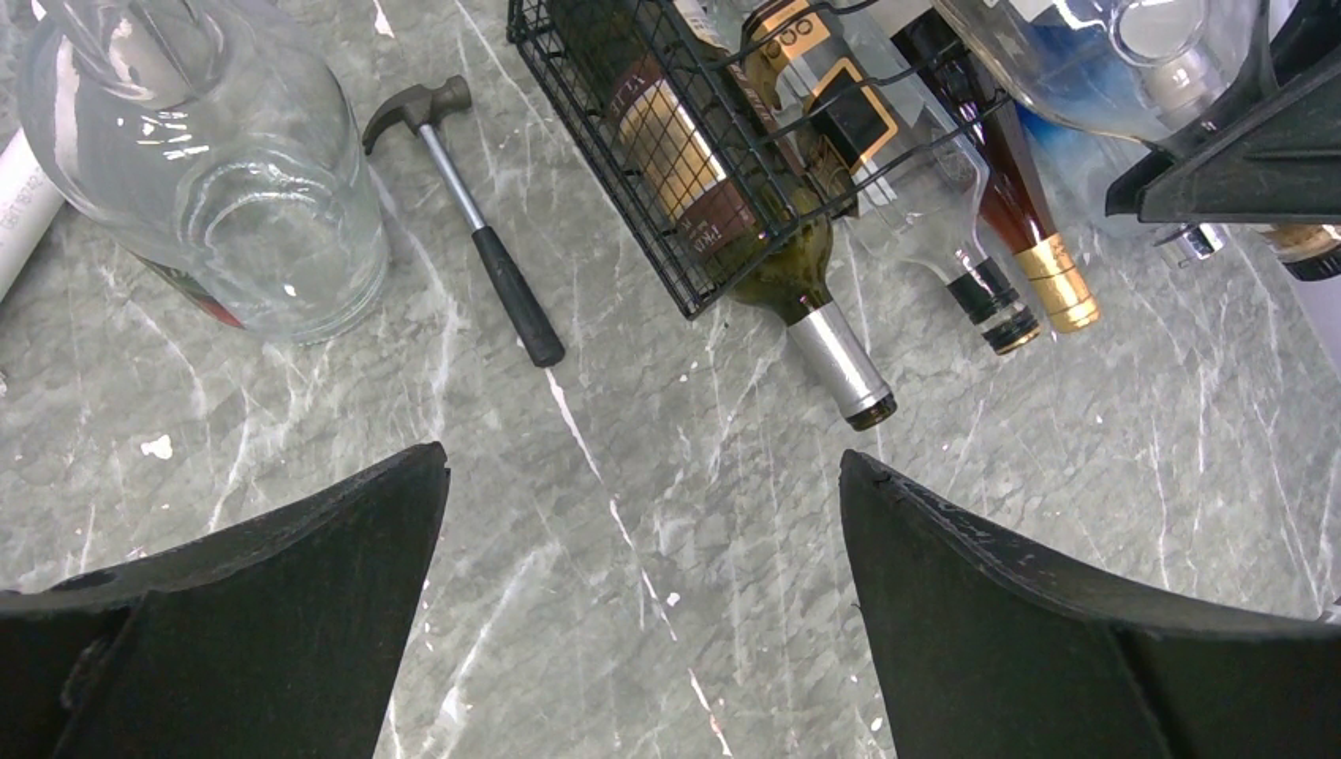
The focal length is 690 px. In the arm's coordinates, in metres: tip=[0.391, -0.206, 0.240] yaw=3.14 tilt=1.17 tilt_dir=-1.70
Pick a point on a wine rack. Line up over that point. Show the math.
Wine rack: pixel (701, 277)
Going straight down, the gripper lands at: (532, 521)
Offset right in the image ≈ 0.079 m
Offset up in the image ≈ 0.130 m
Image right, in the arm's axes = (cos(yaw), sin(yaw)) = (cos(3.14), sin(3.14)) = (-1.000, 0.002)
Image up, in the arm's axes = (-sin(yaw), cos(yaw)) = (-0.002, -1.000)
Move = offset right * image right + offset up * image up = 0.079 * (-1.000, 0.002) + 0.130 * (-0.002, -1.000) = (-0.079, -0.130) m
Goal = tip + move = (0.391, -0.206) + (-0.079, -0.130) = (0.312, -0.336) m
Distance to move = sqrt((-0.079)^2 + (-0.130)^2) = 0.152 m
Lined up already (within 0.02 m)? 0.152 >= 0.02, so no
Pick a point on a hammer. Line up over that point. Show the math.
Hammer: pixel (416, 106)
Going straight down, the gripper lands at: (532, 521)
Offset right in the image ≈ -0.077 m
Offset up in the image ≈ 0.212 m
Image right, in the arm's axes = (cos(yaw), sin(yaw)) = (cos(3.14), sin(3.14)) = (-1.000, 0.002)
Image up, in the arm's axes = (-sin(yaw), cos(yaw)) = (-0.002, -1.000)
Move = offset right * image right + offset up * image up = -0.077 * (-1.000, 0.002) + 0.212 * (-0.002, -1.000) = (0.077, -0.212) m
Goal = tip + move = (0.391, -0.206) + (0.077, -0.212) = (0.468, -0.418) m
Distance to move = sqrt(0.077^2 + (-0.212)^2) = 0.226 m
Lined up already (within 0.02 m)? 0.226 >= 0.02, so no
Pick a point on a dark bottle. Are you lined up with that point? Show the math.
Dark bottle: pixel (1017, 214)
Going straight down, the gripper lands at: (532, 521)
Offset right in the image ≈ 0.287 m
Offset up in the image ≈ 0.196 m
Image right, in the arm's axes = (cos(yaw), sin(yaw)) = (cos(3.14), sin(3.14)) = (-1.000, 0.002)
Image up, in the arm's axes = (-sin(yaw), cos(yaw)) = (-0.002, -1.000)
Move = offset right * image right + offset up * image up = 0.287 * (-1.000, 0.002) + 0.196 * (-0.002, -1.000) = (-0.287, -0.195) m
Goal = tip + move = (0.391, -0.206) + (-0.287, -0.195) = (0.104, -0.401) m
Distance to move = sqrt((-0.287)^2 + (-0.195)^2) = 0.347 m
Lined up (within 0.02 m)? 0.347 >= 0.02, so no
